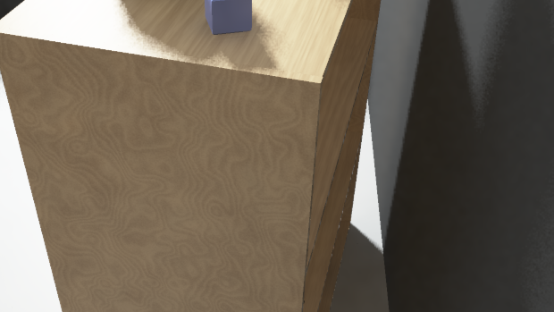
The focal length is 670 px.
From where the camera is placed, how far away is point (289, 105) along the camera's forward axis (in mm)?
324

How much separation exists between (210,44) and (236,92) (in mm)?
31

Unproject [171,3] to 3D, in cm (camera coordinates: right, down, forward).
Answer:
(-6.0, -8.6, 37.4)

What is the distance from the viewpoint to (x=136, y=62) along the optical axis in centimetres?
33.1

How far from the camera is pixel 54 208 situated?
0.416 m

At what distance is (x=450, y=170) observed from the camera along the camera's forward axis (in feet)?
1.604

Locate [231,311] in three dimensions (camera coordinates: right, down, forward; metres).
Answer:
(-0.029, 0.100, 0.435)

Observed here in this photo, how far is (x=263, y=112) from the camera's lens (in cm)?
33.1

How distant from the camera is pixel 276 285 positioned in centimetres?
40.8

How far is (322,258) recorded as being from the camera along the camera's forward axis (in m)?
0.600

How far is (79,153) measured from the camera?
381mm
